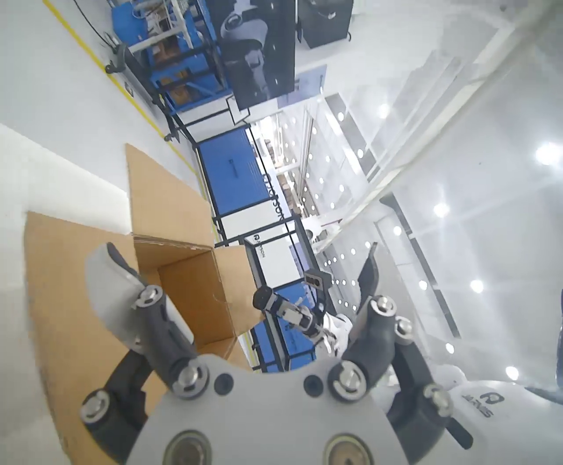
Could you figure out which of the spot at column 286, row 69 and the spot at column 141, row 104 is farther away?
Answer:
the spot at column 286, row 69
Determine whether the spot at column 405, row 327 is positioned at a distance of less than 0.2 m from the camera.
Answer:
yes
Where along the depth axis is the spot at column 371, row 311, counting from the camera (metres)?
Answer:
0.08 m
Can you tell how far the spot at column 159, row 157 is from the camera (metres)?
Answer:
2.21 m
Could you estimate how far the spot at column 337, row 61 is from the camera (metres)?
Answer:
2.97 m
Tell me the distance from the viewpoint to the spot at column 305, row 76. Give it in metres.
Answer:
3.02 m
